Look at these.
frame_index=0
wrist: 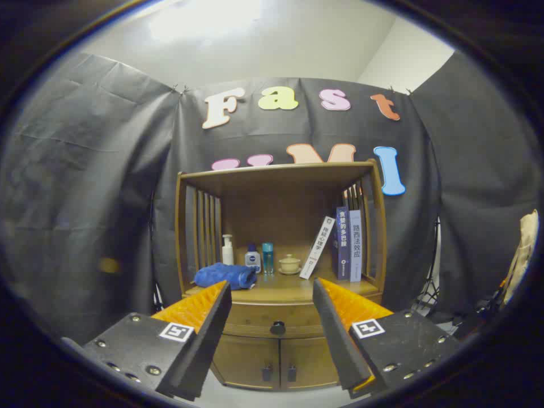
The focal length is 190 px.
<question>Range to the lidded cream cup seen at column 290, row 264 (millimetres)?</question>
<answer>630 mm</answer>
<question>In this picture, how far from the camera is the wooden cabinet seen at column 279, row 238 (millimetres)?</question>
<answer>761 mm</answer>
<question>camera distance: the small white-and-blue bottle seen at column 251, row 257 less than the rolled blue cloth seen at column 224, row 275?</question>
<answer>No</answer>
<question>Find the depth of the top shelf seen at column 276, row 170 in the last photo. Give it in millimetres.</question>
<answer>483 mm</answer>
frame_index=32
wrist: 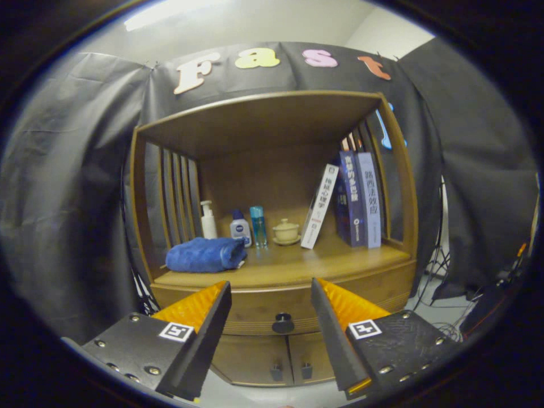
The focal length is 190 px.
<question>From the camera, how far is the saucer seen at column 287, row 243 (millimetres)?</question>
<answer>517 mm</answer>
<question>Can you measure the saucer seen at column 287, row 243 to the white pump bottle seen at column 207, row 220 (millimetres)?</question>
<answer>253 mm</answer>
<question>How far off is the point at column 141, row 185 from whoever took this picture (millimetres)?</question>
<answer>323 mm</answer>
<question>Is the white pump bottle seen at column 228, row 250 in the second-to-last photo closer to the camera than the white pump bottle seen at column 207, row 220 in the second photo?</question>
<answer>No</answer>
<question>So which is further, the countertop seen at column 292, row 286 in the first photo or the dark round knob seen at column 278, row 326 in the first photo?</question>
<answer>The countertop</answer>
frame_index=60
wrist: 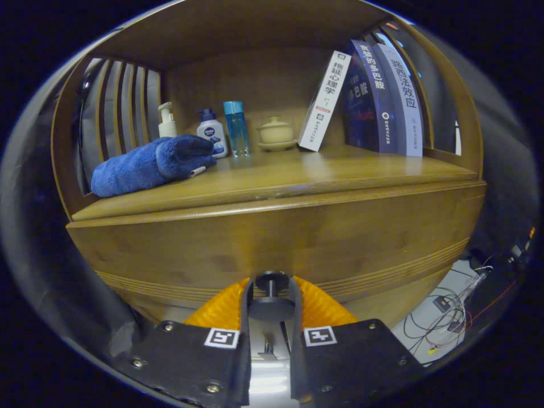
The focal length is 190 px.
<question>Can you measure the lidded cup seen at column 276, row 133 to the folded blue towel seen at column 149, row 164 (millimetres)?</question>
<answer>236 mm</answer>
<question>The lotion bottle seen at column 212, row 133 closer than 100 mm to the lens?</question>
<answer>No</answer>
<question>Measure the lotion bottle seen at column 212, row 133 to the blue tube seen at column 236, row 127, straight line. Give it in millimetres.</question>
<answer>55 mm</answer>
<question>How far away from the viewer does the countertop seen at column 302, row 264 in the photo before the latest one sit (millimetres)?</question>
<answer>355 mm</answer>
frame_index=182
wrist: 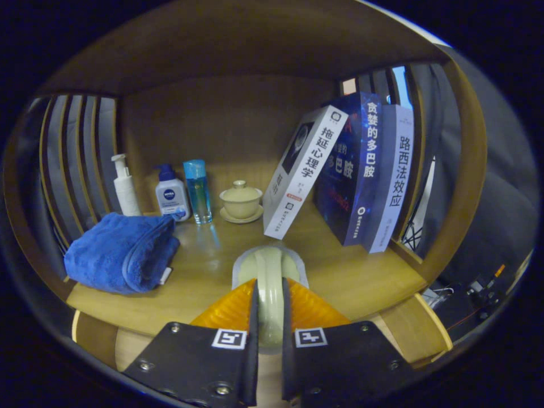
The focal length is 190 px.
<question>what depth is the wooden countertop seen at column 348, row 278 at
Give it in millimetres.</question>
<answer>204 mm</answer>
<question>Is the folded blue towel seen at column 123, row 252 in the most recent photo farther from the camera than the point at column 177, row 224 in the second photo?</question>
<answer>No</answer>
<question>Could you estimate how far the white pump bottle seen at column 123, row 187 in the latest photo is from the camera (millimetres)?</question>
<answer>276 mm</answer>
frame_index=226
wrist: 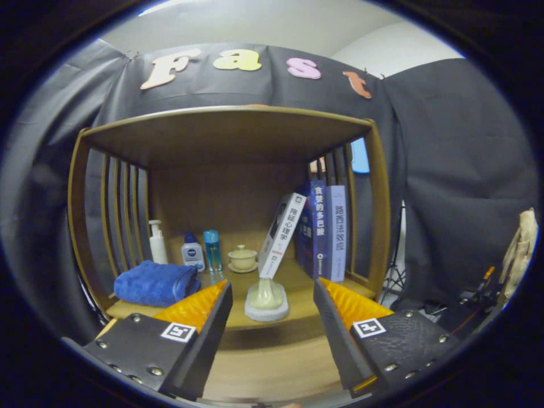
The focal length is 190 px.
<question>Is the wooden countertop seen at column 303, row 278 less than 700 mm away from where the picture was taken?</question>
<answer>Yes</answer>
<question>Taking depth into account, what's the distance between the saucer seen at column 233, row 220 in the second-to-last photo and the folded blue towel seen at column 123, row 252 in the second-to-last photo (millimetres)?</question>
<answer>204 mm</answer>
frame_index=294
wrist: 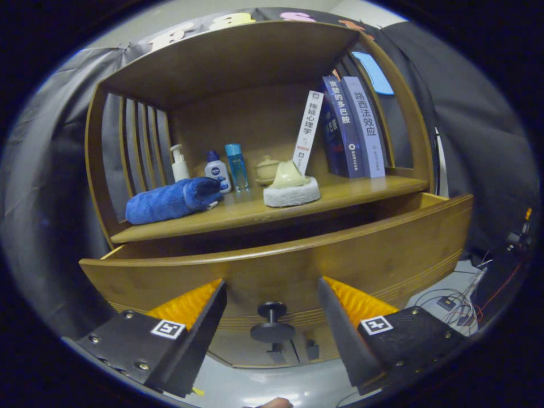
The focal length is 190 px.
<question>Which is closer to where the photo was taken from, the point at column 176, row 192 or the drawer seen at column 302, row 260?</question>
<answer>The drawer seen at column 302, row 260</answer>
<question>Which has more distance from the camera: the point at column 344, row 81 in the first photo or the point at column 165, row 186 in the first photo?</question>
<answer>The point at column 344, row 81 in the first photo</answer>
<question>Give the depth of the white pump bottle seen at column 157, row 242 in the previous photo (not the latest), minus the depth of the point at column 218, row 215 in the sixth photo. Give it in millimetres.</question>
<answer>181 mm</answer>
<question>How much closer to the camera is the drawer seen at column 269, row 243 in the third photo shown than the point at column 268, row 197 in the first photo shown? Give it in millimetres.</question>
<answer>678 mm</answer>
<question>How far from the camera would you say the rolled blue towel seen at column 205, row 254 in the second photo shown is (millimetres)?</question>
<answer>350 mm</answer>
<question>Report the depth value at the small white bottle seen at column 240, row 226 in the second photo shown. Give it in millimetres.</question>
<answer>563 mm</answer>
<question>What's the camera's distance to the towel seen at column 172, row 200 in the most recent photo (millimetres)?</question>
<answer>261 mm</answer>
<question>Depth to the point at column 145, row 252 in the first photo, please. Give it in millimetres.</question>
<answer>702 mm</answer>
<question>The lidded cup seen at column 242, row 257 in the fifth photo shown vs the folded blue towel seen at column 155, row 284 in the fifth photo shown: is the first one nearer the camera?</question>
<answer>No</answer>
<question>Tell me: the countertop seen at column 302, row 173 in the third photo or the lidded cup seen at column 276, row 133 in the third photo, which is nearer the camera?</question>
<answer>The countertop</answer>
